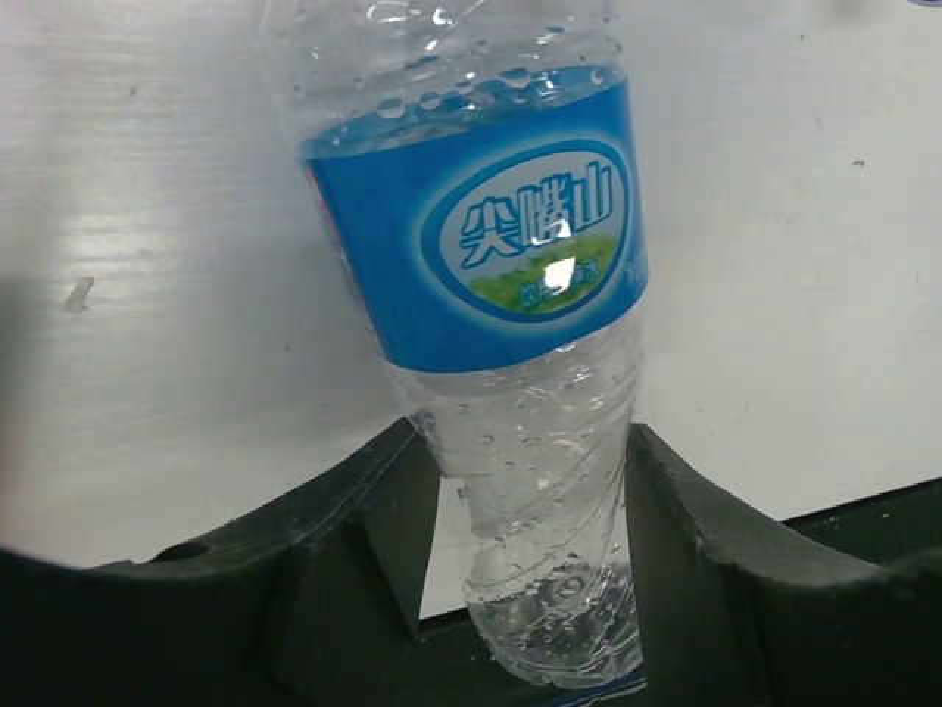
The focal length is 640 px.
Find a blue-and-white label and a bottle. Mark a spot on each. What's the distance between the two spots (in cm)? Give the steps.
Blue-and-white label: pixel (487, 217), depth ≈ 9.8 cm
Bottle: pixel (452, 99), depth ≈ 9.4 cm
Gap across the image ≈ 1.7 cm
Depth gap = 9.8 - 9.4 = 0.4 cm
Total distance = sqrt(gap across the image^2 + depth gap^2) = sqrt(1.7^2 + 0.4^2) = 1.7 cm
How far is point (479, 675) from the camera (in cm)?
24.2
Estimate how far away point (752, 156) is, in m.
0.183
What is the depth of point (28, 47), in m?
0.119
